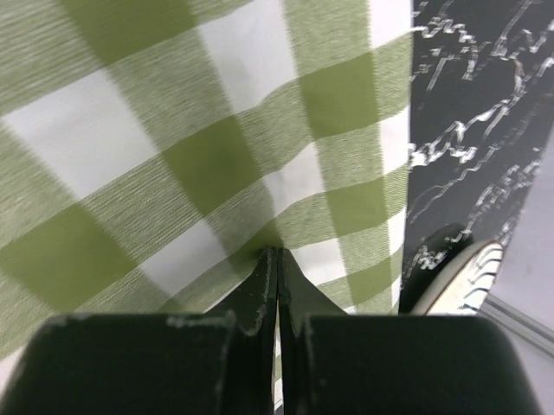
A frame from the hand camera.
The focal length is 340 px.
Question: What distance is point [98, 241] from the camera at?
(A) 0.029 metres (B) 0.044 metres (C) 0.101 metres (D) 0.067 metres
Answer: (C)

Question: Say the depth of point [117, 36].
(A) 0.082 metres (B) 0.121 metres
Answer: (A)

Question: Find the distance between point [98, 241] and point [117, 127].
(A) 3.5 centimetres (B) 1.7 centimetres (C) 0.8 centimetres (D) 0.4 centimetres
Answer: (A)

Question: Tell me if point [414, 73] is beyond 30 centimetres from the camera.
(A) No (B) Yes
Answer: (A)

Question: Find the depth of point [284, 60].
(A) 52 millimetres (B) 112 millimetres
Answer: (B)

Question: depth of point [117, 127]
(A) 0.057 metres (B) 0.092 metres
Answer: (B)

